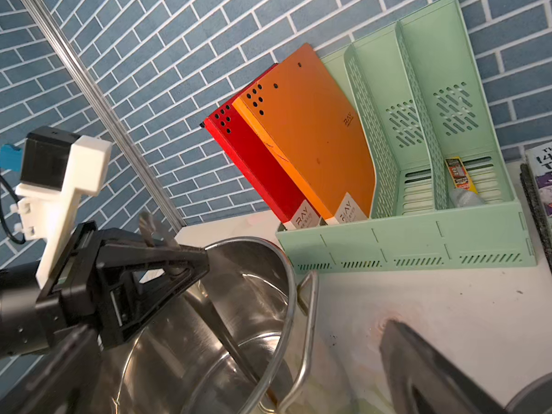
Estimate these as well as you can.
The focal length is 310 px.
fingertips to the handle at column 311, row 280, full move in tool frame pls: 7.2cm to the right, 13.0cm down, 14.8cm forward
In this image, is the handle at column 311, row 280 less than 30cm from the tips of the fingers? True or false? true
